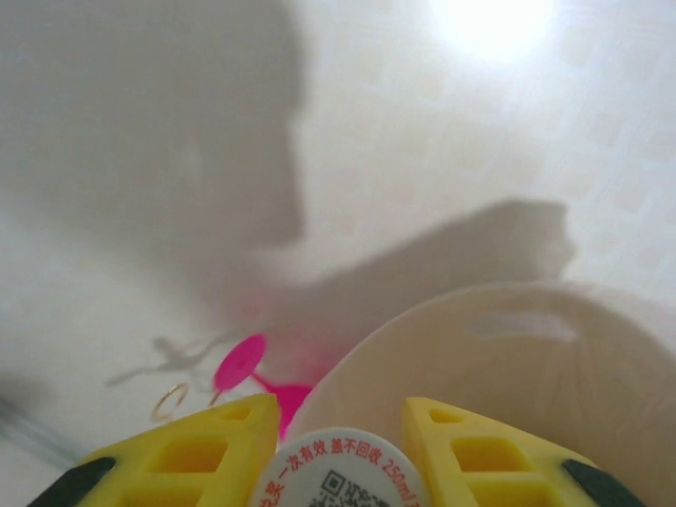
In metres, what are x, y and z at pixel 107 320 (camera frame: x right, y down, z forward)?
(-0.290, 0.080, 0.520)

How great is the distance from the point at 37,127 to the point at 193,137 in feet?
0.478

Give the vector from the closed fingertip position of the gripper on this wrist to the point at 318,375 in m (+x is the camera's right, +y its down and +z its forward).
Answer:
(-0.025, 0.116, 0.439)

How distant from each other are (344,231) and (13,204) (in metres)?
0.344

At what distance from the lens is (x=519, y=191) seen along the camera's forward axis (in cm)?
35.5

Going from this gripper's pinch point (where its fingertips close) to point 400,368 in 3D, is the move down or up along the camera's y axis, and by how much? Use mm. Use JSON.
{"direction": "down", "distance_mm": 60}

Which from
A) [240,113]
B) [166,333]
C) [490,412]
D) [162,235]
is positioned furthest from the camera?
[166,333]

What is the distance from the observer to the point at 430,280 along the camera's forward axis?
0.421m

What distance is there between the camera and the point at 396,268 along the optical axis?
41.7cm

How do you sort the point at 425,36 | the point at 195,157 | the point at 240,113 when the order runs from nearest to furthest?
the point at 425,36, the point at 240,113, the point at 195,157

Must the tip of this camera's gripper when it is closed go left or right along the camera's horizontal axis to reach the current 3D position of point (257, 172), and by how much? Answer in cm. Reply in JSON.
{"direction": "left", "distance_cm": 7.2}

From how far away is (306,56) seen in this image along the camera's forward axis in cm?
30.8

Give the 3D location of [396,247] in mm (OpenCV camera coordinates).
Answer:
(57, -9, 403)

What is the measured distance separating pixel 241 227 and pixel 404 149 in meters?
0.173

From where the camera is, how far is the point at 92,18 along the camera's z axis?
12.14 inches

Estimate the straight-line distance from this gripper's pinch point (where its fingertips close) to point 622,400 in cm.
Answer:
28.0

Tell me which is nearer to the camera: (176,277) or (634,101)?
(634,101)

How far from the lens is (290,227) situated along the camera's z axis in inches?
15.82

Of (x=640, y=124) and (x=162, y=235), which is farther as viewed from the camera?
(x=162, y=235)

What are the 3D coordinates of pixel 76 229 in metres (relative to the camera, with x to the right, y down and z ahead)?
(-0.275, -0.029, 0.434)

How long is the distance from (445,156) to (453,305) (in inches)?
4.85

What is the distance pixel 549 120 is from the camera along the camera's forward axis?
1.045ft

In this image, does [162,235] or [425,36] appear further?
[162,235]

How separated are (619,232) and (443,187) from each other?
6.47 inches

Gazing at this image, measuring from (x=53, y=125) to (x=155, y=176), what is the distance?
95 millimetres

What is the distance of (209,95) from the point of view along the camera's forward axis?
0.333 meters

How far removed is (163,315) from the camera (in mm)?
501
